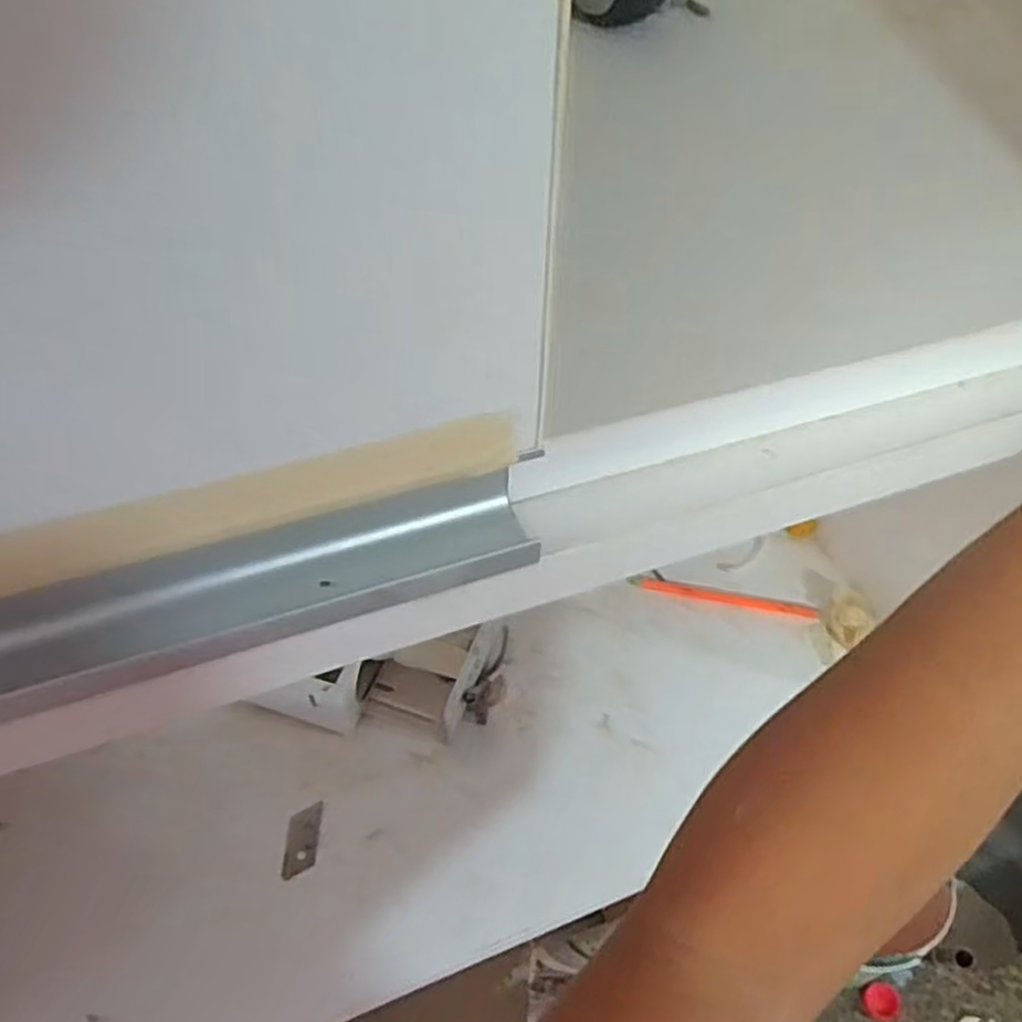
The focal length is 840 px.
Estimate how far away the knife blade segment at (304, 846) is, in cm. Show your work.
Endpoints: (320, 801), (283, 881)
True span ≈ 5.2 cm
Apparent span = √((320 − 283)² + (881 − 801)²) = 88 px
Distance from the camera = focal length × true span / apparent span = 840 × 5.2 / 88 = 49.6 cm
